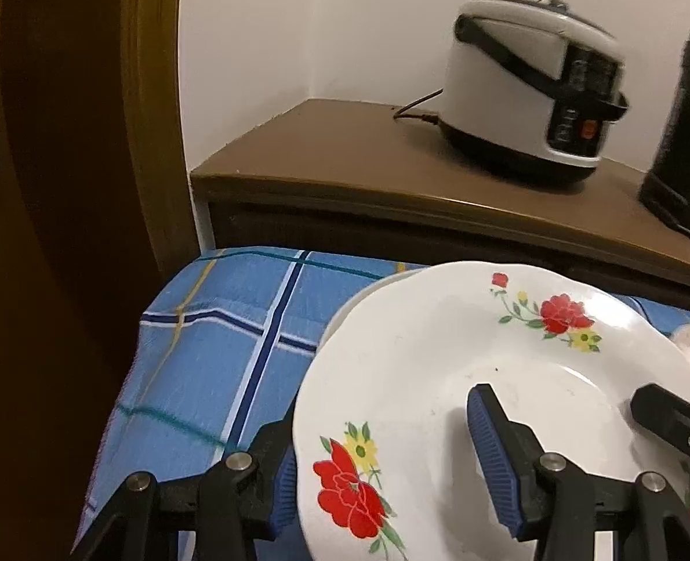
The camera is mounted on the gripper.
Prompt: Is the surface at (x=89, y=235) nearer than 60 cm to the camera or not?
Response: Yes

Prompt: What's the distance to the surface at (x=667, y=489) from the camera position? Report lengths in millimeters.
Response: 45 mm

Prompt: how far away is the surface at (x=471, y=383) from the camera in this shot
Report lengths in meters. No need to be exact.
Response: 0.13 m

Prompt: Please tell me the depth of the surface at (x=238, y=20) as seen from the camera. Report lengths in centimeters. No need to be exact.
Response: 30 cm

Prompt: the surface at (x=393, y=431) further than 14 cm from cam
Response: No

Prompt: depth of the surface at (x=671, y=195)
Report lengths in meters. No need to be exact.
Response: 0.31 m

